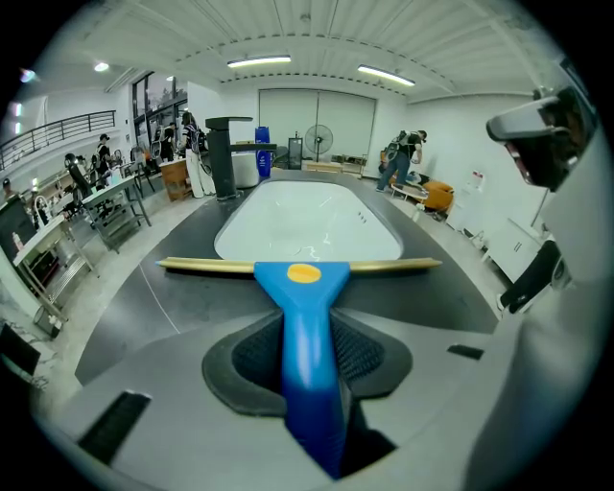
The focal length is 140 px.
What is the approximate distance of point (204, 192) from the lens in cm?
243.4

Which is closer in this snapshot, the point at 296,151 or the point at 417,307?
the point at 417,307

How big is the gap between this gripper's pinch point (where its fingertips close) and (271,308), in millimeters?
40

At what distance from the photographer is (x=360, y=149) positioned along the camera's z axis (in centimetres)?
417.2

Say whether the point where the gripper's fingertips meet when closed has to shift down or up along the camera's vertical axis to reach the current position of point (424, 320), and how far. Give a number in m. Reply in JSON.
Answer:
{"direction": "down", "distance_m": 0.026}

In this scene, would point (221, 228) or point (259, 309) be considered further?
point (221, 228)

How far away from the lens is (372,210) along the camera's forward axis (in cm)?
31.9

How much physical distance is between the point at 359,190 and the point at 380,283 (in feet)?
1.23

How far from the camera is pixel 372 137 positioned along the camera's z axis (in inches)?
154.00

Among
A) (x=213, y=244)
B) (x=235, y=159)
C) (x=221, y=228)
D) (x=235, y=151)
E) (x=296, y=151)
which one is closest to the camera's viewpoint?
(x=213, y=244)

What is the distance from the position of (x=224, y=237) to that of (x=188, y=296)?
0.11 metres

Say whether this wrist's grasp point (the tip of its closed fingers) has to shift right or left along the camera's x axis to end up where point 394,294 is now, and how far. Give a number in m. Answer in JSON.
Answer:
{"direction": "right", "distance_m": 0.088}

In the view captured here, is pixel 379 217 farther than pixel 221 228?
Yes

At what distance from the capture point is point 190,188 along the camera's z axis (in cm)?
248.9

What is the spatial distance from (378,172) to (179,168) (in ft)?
18.37

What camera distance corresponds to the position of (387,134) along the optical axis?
3.83 metres

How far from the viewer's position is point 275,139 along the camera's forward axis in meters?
3.92

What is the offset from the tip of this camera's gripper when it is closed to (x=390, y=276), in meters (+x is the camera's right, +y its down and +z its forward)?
(0.093, -0.011, 0.045)

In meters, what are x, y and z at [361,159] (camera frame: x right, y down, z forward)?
(1.800, -2.658, 4.156)

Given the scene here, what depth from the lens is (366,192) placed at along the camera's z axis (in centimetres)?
43.2

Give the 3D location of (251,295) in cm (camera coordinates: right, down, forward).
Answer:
(-5.2, 5.3, 12.9)

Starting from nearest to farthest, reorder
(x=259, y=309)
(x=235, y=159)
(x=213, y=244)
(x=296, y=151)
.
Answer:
(x=259, y=309) < (x=213, y=244) < (x=235, y=159) < (x=296, y=151)

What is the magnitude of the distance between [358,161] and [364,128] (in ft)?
3.86

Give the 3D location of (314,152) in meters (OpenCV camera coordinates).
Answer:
(0.248, -2.587, 3.828)

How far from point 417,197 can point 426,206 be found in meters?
1.27

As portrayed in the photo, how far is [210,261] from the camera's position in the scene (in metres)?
0.15

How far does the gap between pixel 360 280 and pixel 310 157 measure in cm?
487.2
